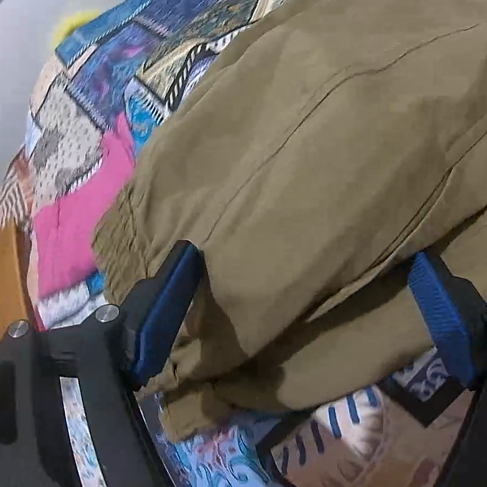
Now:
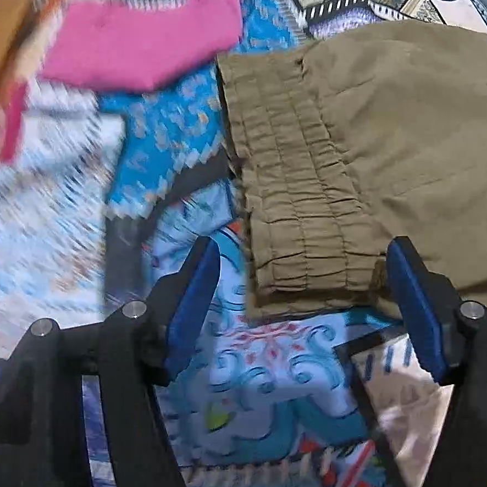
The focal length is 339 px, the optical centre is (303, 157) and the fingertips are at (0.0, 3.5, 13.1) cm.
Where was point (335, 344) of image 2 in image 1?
[256, 442]
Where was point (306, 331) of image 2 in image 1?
[236, 433]
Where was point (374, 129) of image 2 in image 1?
[164, 210]
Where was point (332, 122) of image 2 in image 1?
[137, 230]
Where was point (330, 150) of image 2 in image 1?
[140, 259]
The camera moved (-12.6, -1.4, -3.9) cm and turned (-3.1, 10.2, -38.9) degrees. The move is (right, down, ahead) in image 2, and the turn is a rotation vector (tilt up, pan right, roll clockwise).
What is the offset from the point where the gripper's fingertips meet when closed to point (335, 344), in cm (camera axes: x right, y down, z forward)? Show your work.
In image 1: (256, 442)
Lens distortion: too large to triangulate
Estimated depth ≈ 14.0 cm
Right of the camera ≈ 1.5 cm
Down from the camera ≈ 8.7 cm
From the fingertips = (right, down, depth) - fingertips = (1.5, 8.7, 14.0) - (0.0, 3.5, 13.1) = (1.5, 5.2, 0.9) cm
Would closing now pinch that exact spot? no
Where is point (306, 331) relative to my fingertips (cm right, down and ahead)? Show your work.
In image 1: (236, 433)
Lens distortion: too large to triangulate
Estimated depth ≈ 14.6 cm
Right of the camera ≈ 0.2 cm
Down from the camera ≈ 8.3 cm
From the fingertips = (right, down, depth) - fingertips = (0.2, 8.3, 14.6) - (0.0, 3.5, 13.1) = (0.2, 4.8, 1.5) cm
Would closing now pinch that exact spot? no
